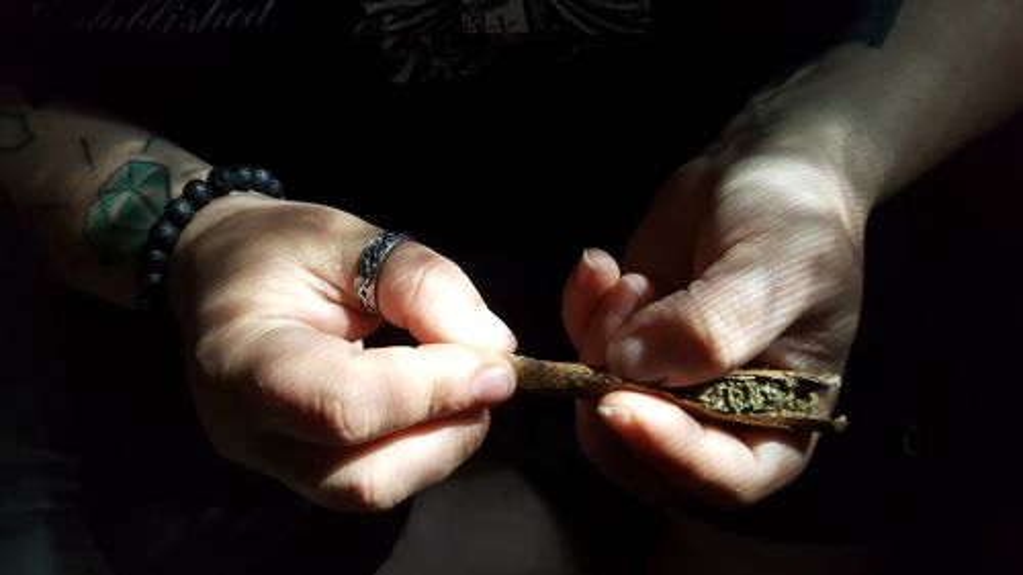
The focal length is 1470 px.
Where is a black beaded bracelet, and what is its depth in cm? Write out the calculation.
Position in the image: (187, 213)
Endpoints: (138, 297), (262, 168)
Apparent size = sqrt((262 - 138)^2 + (297 - 168)^2) = 179 px
Real size: about 6.1 cm
Depth = focal length * real size / apparent size = 1470 * 6.1 / 179 = 50.1 cm
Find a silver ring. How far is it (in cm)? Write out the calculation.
Position in the image: (375, 267)
Endpoints: (363, 307), (387, 232)
Apparent size = sqrt((387 - 363)^2 + (307 - 232)^2) = 79 px
Real size: about 2.4 cm
Depth = focal length * real size / apparent size = 1470 * 2.4 / 79 = 44.7 cm
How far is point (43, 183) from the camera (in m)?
0.54
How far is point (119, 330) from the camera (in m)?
0.60
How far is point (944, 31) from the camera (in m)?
0.53
